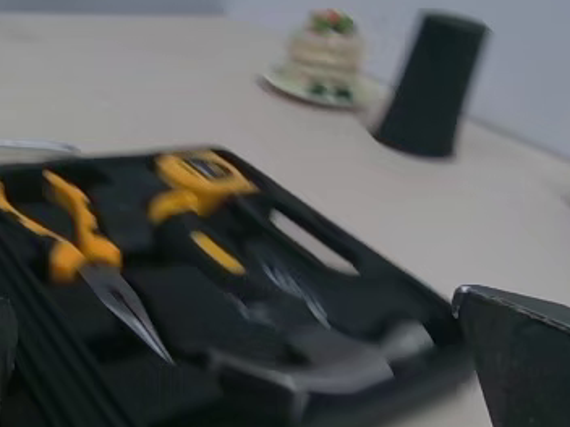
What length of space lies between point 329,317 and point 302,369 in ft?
0.156

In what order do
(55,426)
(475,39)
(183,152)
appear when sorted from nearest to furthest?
1. (55,426)
2. (183,152)
3. (475,39)

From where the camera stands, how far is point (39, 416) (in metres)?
0.205

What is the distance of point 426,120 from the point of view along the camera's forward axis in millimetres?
624

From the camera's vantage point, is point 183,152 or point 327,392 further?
point 183,152

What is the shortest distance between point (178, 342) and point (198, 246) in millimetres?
75

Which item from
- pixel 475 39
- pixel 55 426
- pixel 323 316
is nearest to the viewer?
pixel 55 426

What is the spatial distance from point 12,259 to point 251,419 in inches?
4.93

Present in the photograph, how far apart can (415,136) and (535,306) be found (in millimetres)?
553

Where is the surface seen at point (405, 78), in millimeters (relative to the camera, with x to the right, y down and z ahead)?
(110, -126, 623)

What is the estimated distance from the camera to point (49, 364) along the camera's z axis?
0.724ft

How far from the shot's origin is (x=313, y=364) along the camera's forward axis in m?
0.270

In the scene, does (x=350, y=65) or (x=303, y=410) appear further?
(x=350, y=65)

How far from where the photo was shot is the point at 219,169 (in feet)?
1.359

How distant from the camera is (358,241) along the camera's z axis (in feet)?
1.248

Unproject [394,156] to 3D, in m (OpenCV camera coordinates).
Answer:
(0.098, -0.053, 0.609)

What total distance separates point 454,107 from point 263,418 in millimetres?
463

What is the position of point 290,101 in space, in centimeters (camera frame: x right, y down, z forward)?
(0.4, -11.8, 68.6)

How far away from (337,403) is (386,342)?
0.056 meters

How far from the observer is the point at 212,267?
31.2 cm

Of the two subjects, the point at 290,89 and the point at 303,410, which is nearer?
the point at 303,410

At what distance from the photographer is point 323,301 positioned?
31.7cm

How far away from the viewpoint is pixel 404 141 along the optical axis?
0.630 metres
